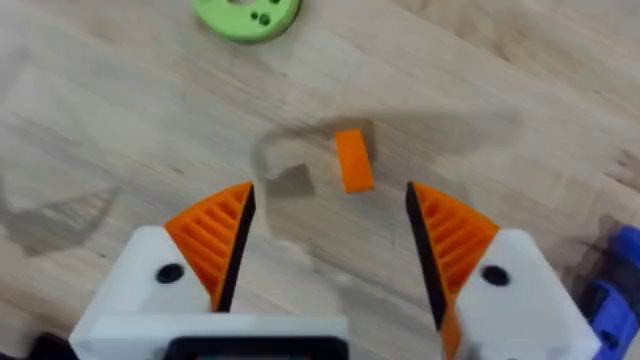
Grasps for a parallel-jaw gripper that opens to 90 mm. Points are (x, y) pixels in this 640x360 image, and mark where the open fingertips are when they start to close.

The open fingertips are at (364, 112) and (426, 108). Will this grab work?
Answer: No

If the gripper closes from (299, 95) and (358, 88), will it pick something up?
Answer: No

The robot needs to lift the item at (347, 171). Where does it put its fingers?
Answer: [[323, 162], [381, 153]]

